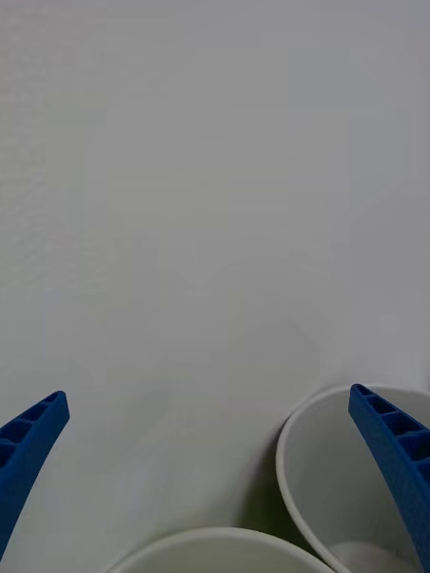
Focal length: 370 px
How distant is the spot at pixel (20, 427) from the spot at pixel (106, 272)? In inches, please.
roughly 3.5 inches
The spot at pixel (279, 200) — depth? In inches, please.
roughly 10.6 inches
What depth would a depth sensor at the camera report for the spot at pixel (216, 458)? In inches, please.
roughly 11.2 inches
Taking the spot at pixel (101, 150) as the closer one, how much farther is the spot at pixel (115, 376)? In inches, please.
roughly 1.2 inches
